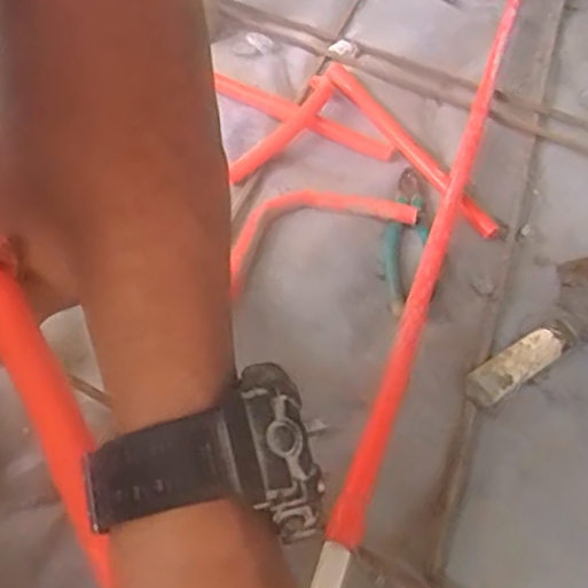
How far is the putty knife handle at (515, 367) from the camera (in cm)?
66.4
